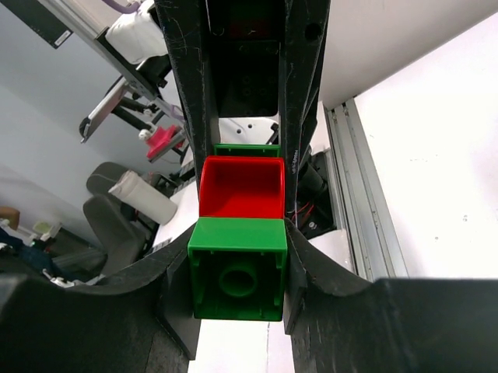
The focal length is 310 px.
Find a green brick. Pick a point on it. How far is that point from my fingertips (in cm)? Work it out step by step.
Where the fingertips would meet: pixel (243, 223), depth ≈ 14.9 cm
Green brick: pixel (237, 256), depth ≈ 10.5 cm
Ahead = object depth - fingertip depth = 10.5 - 14.9 = -4.4 cm
Right of the fingertips ≈ 0.0 cm
Down from the fingertips ≈ 0.6 cm
Straight-line distance = √(ahead² + right² + down²) = √((-4.4)² + 0.0² + 0.6²) = 4.4 cm
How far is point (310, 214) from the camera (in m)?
0.538
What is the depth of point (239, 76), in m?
0.180
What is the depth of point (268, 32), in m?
0.162
